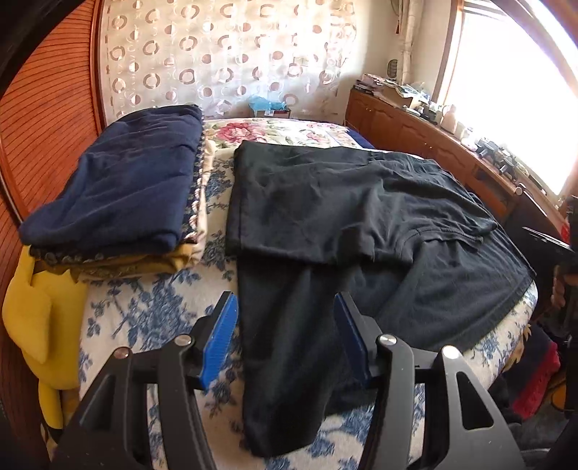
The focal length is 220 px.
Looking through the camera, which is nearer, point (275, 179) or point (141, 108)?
point (275, 179)

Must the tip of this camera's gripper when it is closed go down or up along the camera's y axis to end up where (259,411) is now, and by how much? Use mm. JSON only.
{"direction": "down", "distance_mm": 75}

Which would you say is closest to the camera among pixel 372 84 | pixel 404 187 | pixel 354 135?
pixel 404 187

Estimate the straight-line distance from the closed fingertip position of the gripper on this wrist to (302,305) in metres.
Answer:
0.05

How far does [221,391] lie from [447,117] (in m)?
1.99

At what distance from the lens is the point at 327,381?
13.1 centimetres

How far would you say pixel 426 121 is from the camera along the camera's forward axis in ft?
4.16

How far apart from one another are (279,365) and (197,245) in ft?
0.41

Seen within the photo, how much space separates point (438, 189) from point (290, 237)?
0.29 m

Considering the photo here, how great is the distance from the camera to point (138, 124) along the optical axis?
21.4 centimetres

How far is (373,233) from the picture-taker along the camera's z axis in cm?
21.7

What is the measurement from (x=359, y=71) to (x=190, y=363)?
8.306 feet

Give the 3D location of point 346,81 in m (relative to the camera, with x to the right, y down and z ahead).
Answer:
(0.588, -1.596, 1.760)

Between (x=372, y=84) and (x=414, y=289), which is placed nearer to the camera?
(x=414, y=289)

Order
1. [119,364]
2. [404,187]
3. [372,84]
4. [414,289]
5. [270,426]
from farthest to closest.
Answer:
1. [372,84]
2. [404,187]
3. [414,289]
4. [270,426]
5. [119,364]

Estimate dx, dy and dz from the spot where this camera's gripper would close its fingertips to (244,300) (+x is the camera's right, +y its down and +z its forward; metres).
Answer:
(-0.033, 0.012, 0.034)

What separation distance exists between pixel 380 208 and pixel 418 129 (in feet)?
5.07

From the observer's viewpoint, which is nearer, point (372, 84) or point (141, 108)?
point (141, 108)

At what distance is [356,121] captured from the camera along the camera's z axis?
6.366 ft

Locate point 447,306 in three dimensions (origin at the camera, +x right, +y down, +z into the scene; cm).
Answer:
(16.7, 7.0, 18.1)

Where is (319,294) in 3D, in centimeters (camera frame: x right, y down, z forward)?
(2.6, 4.5, 18.0)

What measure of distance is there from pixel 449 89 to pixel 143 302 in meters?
2.36

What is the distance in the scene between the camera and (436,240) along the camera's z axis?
9.63 inches

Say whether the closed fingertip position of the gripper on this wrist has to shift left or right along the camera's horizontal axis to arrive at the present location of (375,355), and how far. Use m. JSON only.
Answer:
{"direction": "right", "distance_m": 0.031}

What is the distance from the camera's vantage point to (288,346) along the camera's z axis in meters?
0.15

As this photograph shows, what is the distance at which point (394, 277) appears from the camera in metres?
0.20

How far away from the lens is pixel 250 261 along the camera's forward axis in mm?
192
